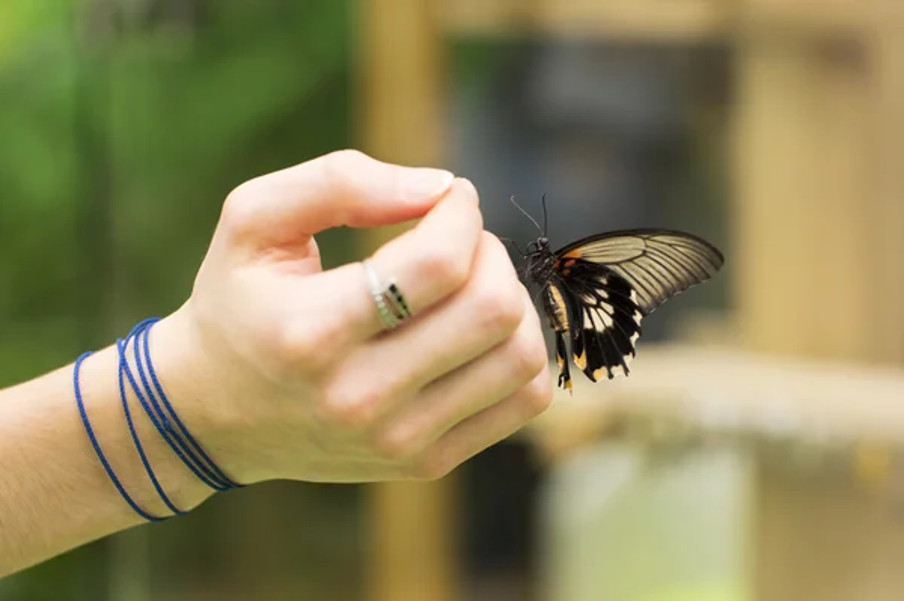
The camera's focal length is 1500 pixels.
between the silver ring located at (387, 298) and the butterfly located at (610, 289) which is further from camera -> Between the silver ring located at (387, 298) and the butterfly located at (610, 289), the greater distance from the camera belongs to the butterfly.
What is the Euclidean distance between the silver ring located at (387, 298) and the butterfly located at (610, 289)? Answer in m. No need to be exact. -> In the real scene, the silver ring located at (387, 298) and the butterfly located at (610, 289) are separated by 0.12 m, point to point.
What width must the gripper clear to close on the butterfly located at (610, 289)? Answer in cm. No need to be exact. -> The physical width of the butterfly located at (610, 289) comes out to 6 cm.
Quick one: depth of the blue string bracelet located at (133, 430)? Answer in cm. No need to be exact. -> In this image, the depth of the blue string bracelet located at (133, 430) is roughly 41 cm.
